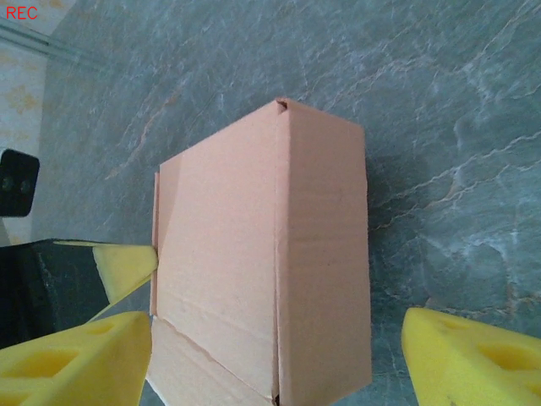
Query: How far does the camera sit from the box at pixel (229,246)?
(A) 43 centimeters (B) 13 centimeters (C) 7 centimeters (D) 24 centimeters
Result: B
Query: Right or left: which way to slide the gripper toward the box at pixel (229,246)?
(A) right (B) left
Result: B
